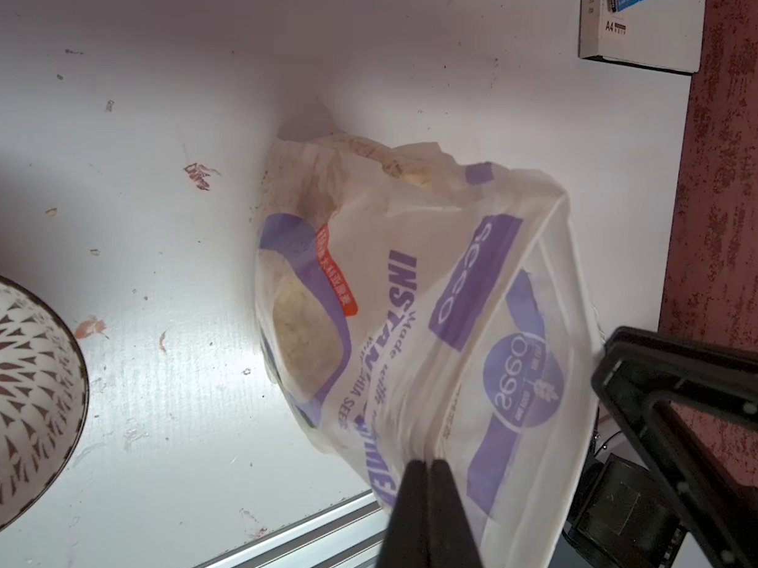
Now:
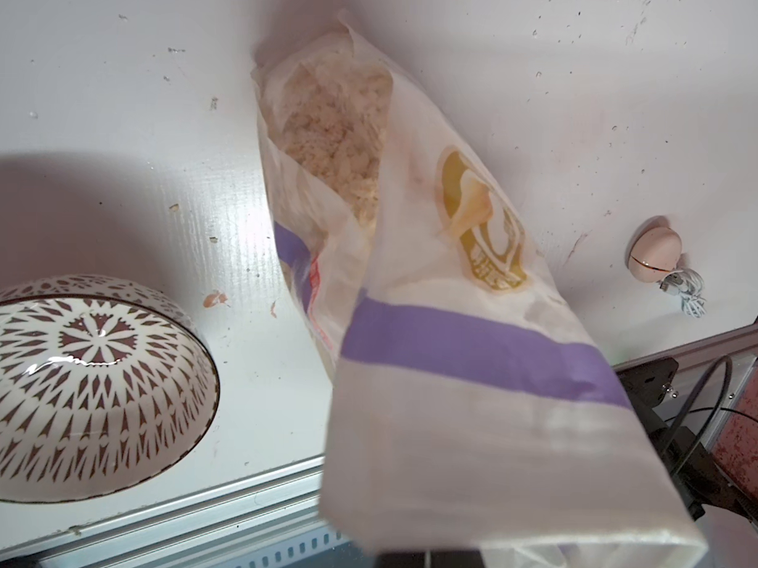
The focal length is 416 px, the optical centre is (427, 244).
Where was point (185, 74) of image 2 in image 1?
[82, 75]
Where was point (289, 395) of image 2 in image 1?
[179, 463]
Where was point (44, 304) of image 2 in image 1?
out of view
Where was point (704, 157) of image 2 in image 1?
[569, 196]
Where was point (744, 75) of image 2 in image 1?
[582, 130]
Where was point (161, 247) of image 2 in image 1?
[28, 259]
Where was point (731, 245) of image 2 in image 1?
[612, 281]
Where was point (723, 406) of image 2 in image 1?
hidden
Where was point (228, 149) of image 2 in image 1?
[121, 153]
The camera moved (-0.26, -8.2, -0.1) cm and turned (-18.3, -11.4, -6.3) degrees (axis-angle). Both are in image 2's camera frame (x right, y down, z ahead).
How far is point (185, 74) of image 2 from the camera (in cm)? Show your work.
In image 1: (82, 75)
Lens distortion: small, but non-square pixels can throw off triangulation
Estimated depth ≈ 19.3 cm
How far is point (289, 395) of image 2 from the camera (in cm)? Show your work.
In image 1: (179, 463)
Lens distortion: small, but non-square pixels can throw off triangulation
Estimated depth ≈ 30.4 cm
